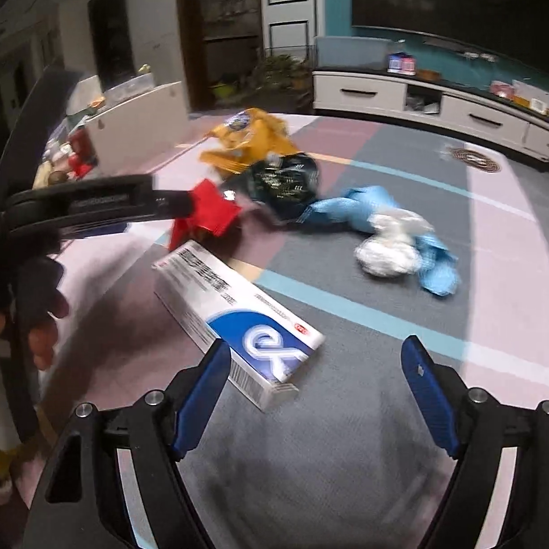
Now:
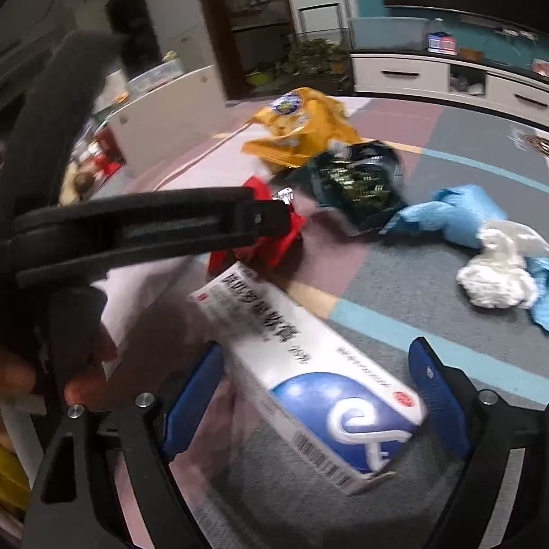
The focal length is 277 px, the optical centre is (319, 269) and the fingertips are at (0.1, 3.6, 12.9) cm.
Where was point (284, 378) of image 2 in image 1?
[215, 313]
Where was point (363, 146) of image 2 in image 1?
[290, 157]
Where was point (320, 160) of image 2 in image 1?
[255, 167]
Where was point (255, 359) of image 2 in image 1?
[196, 302]
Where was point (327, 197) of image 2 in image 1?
[258, 195]
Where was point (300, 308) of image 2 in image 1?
[232, 271]
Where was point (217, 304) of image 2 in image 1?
[172, 268]
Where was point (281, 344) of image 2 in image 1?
[215, 292]
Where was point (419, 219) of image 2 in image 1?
[327, 211]
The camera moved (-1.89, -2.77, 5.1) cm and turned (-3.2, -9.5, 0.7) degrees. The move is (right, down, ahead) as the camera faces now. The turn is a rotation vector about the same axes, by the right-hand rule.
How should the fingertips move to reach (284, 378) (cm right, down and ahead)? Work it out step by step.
Match in image 1: (215, 313)
Lens distortion: small
With the camera's turn undone = (215, 313) rotated by (3.2, 9.5, -0.7) degrees = (266, 297)
Shift in y = 297 - 378 = -81 px
Pixels from centre = 297 - 269 = 28 px
Depth = (focal length * move down - pixels from centre * move ahead) / shift = (277 * (-2.77) - 28 * 5.1) / (-81) = (-767.29 - 142.8) / (-81) = -910.09 / (-81) = 11.2 cm
Right of the camera ~ -1.5 cm
Down from the camera ~ 4.7 cm
Offset = (right, down, depth) - fingertips = (-1.5, 4.7, 11.2) - (0.1, 3.6, 12.9) = (-1.6, 1.1, -1.7) cm
Between the fingers? yes
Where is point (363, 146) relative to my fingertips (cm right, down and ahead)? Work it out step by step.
Match in image 1: (290, 157)
Lens distortion: too large to triangulate
Depth by eye ~ 17.1 cm
Right of the camera ~ 2.9 cm
Down from the camera ~ -8.2 cm
Offset = (right, down, depth) - fingertips = (2.9, -8.2, 17.1) - (0.1, 3.6, 12.9) = (2.8, -11.8, 4.2) cm
Between the fingers? no
